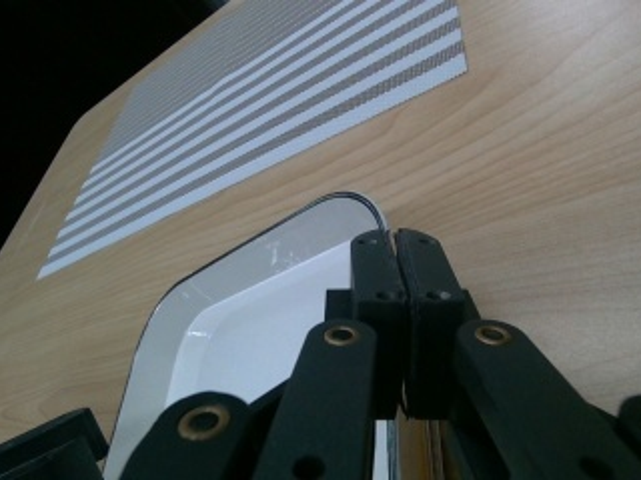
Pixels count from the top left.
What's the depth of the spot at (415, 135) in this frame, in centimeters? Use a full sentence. From the lens, the spot at (415, 135) is about 20.6 cm away.
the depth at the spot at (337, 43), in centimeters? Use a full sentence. From where the picture was taken, the spot at (337, 43) is about 30.3 cm away.
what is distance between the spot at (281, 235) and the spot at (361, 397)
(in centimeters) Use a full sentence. The spot at (281, 235) and the spot at (361, 397) are 13.6 cm apart.
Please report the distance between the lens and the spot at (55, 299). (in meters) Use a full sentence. The spot at (55, 299) sits 0.398 m from the camera.
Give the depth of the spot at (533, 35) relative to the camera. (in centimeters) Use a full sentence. The spot at (533, 35) has a depth from the camera of 18.9 cm.
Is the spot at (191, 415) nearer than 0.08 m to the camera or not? Yes.
